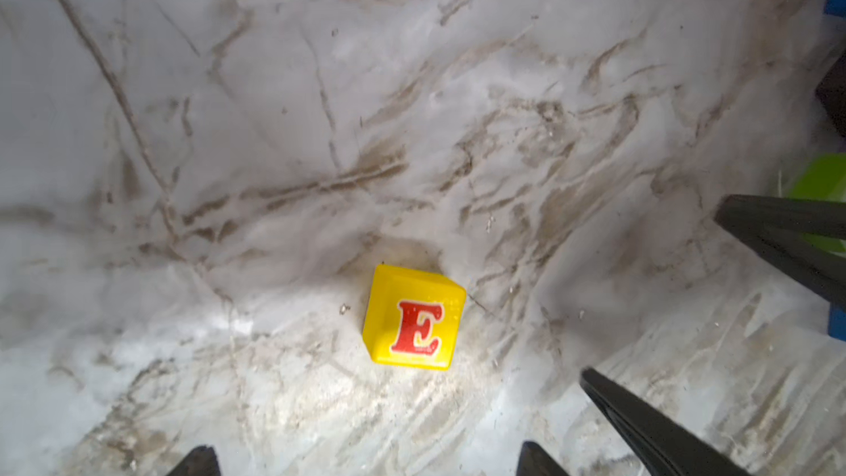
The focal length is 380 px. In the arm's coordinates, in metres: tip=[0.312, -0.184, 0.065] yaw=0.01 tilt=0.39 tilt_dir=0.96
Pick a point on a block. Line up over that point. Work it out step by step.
Block: pixel (415, 306)
Going straight down, the gripper lands at: (337, 367)
Error right in the image ≈ 0.023 m
Error up in the image ≈ 0.027 m
Image right, in the arm's axes = (cos(yaw), sin(yaw)) = (cos(0.01), sin(0.01)) = (1.000, 0.010)
Image up, in the arm's axes = (-sin(yaw), cos(yaw)) = (-0.010, 1.000)
Move = error right * image right + error up * image up = 0.023 * (1.000, 0.010) + 0.027 * (-0.010, 1.000) = (0.023, 0.027) m
Goal = tip + move = (0.312, -0.184) + (0.023, 0.027) = (0.335, -0.157) m
Length of the move = sqrt(0.023^2 + 0.027^2) = 0.035 m
Lined up before the move (within 0.02 m)? 0.035 >= 0.02, so no
